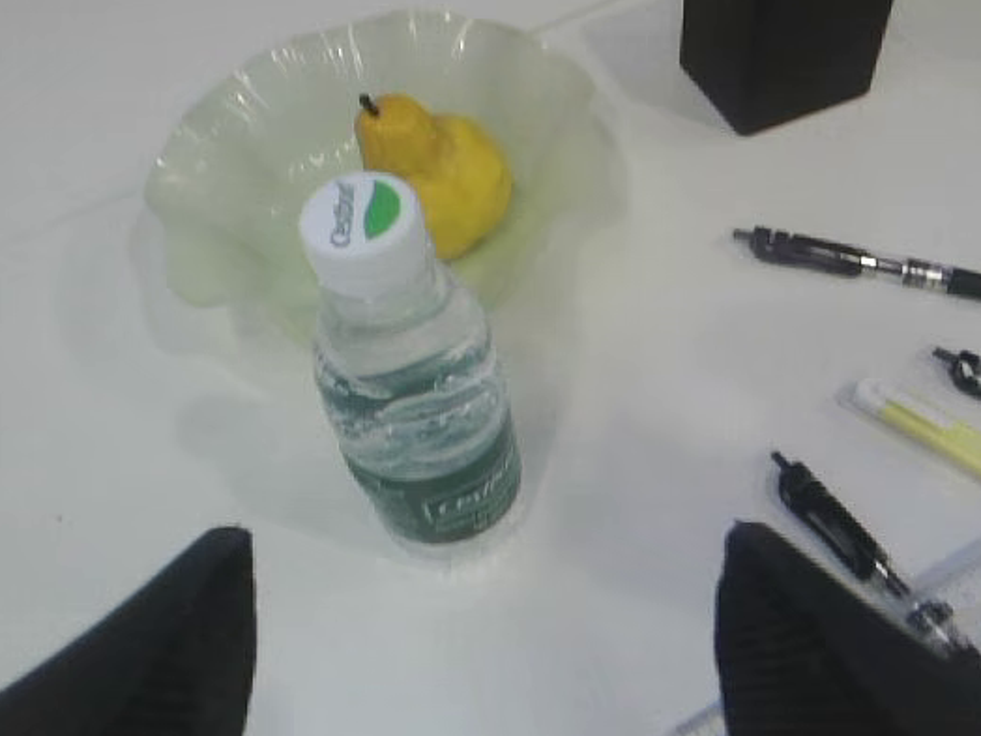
In camera coordinates, the bottle @ (410, 382) has a depth of 26.4 centimetres.
The bottle @ (410, 382) is roughly 5.4 centimetres across.
Seen from the camera, the black pen @ (929, 617) lies at a depth of 32.4 centimetres.
